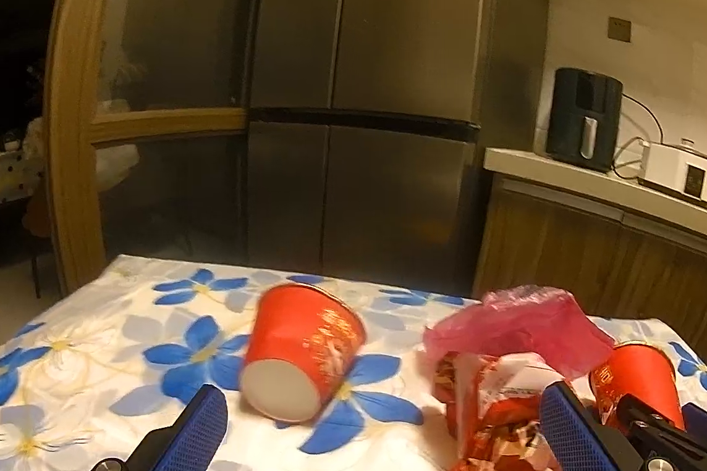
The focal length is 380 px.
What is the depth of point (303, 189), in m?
0.983
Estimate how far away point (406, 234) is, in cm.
85.5
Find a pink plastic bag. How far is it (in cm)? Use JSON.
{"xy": [544, 322], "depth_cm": 22.2}
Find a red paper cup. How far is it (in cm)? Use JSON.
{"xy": [308, 336], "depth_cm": 22.7}
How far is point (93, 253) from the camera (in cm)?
79.5
